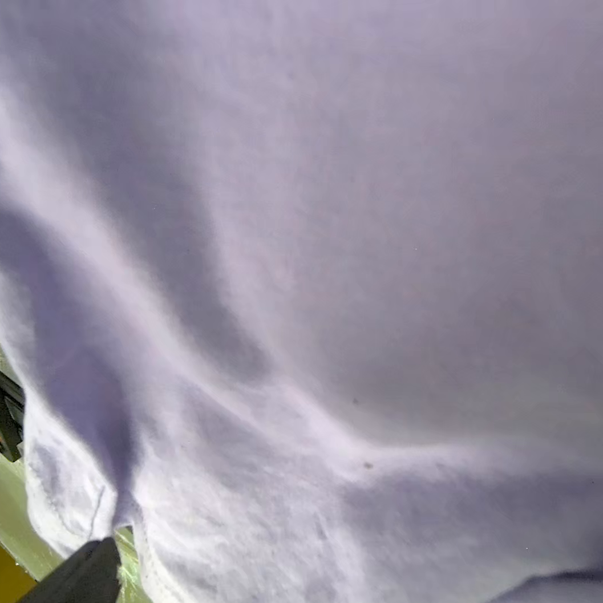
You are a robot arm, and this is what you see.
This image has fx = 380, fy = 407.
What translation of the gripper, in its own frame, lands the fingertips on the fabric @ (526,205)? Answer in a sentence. The fingertips need to go 3.5 centimeters to the right, 7.9 centimeters up and 0.1 centimeters forward.
